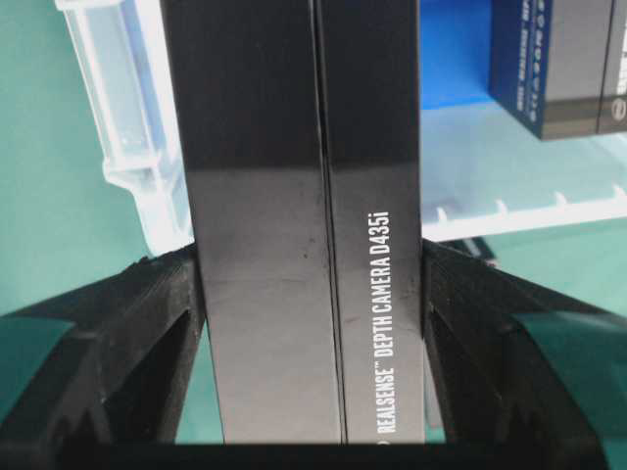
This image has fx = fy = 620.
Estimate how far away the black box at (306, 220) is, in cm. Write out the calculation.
True size ~ 5.3 cm
Edges: (193, 222), (418, 219)
Apparent size = sqrt((418 - 193)**2 + (222 - 219)**2) = 225 px
Distance from the camera = focal length * true size / apparent size = 620 * 5.3 / 225 = 14.6 cm
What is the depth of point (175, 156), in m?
0.305
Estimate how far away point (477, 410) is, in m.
0.121
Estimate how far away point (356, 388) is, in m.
0.160
